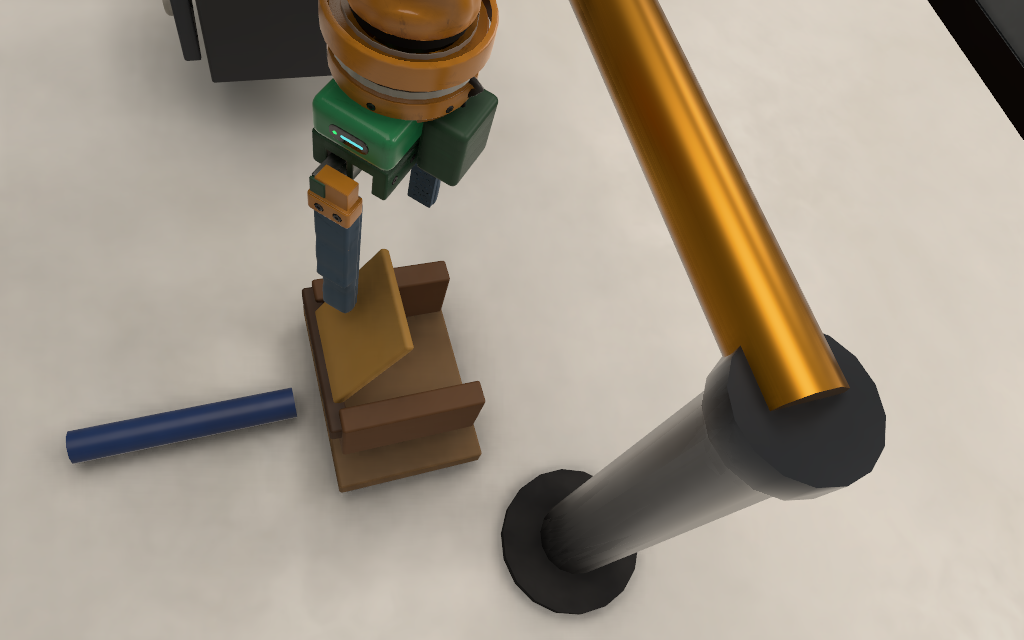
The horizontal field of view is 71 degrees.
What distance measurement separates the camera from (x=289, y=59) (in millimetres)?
539

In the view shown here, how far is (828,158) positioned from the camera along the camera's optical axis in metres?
0.75

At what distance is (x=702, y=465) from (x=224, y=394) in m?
0.36

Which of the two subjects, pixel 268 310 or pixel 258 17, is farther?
pixel 268 310

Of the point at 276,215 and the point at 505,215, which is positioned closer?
the point at 276,215

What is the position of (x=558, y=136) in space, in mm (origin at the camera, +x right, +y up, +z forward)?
(44, 175, 684)

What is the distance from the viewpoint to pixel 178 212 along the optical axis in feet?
1.85

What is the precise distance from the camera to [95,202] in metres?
0.55

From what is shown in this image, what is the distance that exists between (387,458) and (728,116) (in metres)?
0.50

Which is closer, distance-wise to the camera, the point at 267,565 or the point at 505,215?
the point at 267,565

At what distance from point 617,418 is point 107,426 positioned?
1.183ft

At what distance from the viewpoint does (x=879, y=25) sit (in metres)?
0.87

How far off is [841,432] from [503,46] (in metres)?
0.58

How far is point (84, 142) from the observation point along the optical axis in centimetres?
57.3

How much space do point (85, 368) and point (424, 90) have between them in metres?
0.36

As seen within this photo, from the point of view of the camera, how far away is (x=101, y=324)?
513 millimetres

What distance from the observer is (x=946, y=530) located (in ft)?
1.93

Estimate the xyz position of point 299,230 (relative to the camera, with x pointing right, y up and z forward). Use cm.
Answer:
(-17.2, 7.2, 58.0)

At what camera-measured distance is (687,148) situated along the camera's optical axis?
0.28 metres

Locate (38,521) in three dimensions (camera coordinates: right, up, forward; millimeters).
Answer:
(-297, -127, 451)

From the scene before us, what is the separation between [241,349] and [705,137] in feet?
1.24

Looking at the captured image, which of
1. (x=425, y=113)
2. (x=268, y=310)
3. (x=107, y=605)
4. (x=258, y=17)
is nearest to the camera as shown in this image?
(x=425, y=113)

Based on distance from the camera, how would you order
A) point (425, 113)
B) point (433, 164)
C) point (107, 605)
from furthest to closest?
point (107, 605), point (433, 164), point (425, 113)
